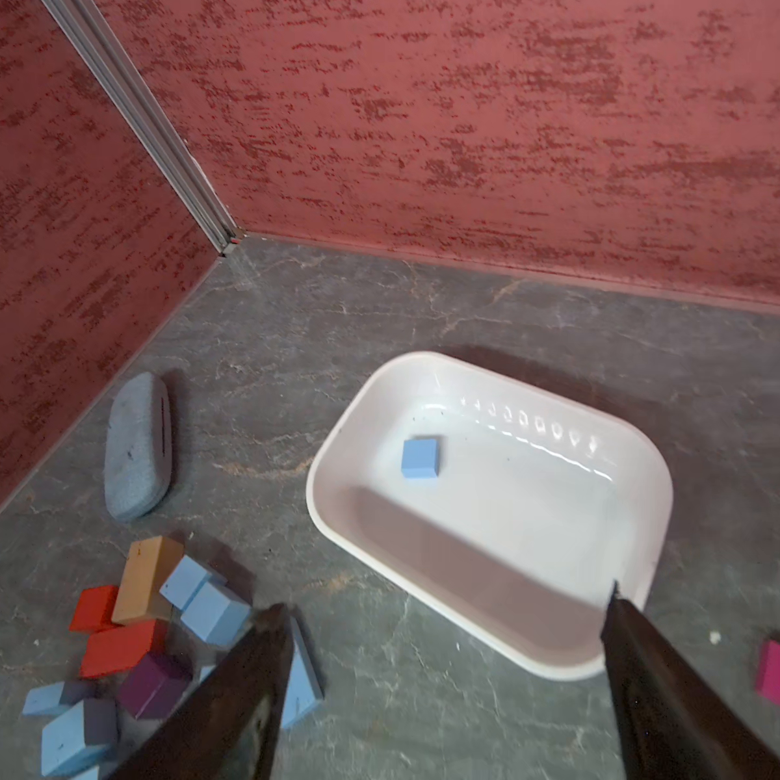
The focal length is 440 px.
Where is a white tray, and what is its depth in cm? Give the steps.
Position in the image: (662, 485)
Edges: (353, 400), (648, 593)
Span in pixels = √((648 − 353)² + (593 − 400)²) = 353 px
True span ≈ 24.6 cm
Distance = focal length × true span / span in pixels = 440 × 24.6 / 353 = 30.7 cm
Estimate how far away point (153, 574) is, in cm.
35.8
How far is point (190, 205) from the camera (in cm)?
66.0
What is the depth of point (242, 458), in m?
0.440
